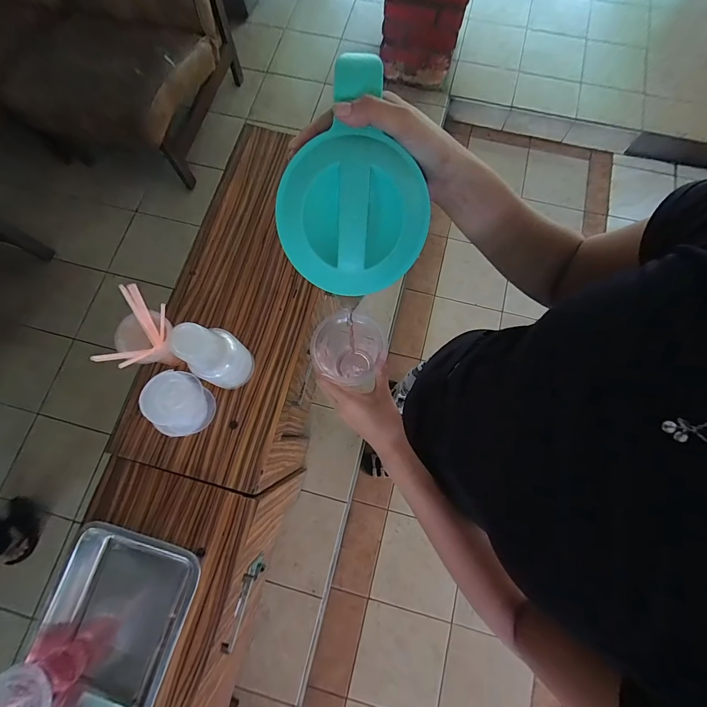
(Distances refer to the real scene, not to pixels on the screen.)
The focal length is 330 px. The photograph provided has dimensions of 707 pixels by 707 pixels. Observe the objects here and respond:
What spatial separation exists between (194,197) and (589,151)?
1.860 metres

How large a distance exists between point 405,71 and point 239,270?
140.5 cm

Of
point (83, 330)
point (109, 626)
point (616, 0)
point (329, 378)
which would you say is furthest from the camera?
point (616, 0)

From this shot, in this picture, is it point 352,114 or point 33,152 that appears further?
point 33,152

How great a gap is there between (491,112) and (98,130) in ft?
5.372

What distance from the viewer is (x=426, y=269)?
1456 mm

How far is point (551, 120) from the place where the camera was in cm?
158.2

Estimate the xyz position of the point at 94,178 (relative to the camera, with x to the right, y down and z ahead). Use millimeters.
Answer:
(-1129, -765, 1455)

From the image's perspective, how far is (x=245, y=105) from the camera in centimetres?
153.2

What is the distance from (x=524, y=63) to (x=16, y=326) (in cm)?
249.7

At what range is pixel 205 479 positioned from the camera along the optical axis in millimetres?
614

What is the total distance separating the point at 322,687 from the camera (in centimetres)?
107.3

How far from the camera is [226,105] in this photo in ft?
5.050

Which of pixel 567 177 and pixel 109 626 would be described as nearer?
pixel 109 626

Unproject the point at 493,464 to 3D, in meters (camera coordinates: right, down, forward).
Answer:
(0.127, 0.100, 0.302)

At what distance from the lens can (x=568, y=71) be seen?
1.595 metres

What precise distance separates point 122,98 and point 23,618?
176.5 centimetres

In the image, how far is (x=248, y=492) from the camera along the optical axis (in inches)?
24.01

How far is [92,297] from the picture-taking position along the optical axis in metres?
1.311

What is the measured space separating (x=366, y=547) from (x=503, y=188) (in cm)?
123.0

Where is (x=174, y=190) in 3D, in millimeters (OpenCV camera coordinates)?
(-741, -675, 1383)

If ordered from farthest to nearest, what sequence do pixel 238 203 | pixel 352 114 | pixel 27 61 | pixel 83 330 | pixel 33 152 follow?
1. pixel 33 152
2. pixel 83 330
3. pixel 27 61
4. pixel 238 203
5. pixel 352 114

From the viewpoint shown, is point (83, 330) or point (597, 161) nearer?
point (83, 330)
